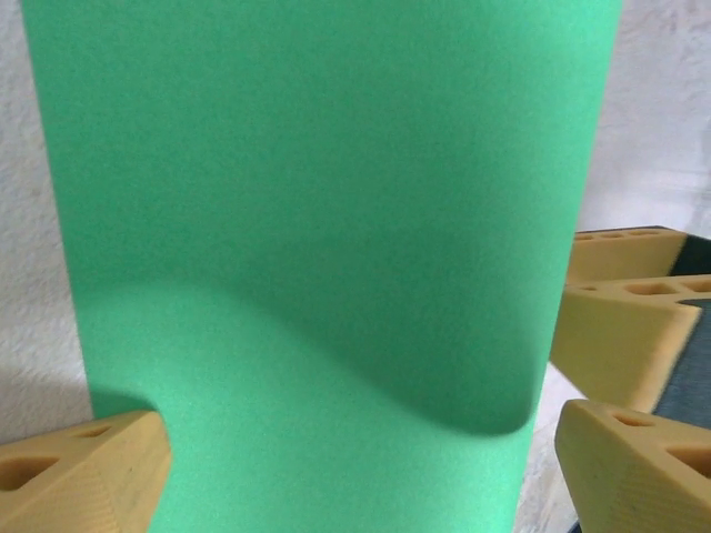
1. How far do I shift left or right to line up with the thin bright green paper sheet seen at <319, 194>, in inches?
0.3 to the left
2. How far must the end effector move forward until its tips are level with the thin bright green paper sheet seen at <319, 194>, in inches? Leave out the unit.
0.6
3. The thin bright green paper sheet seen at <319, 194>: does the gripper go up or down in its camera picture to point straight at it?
up
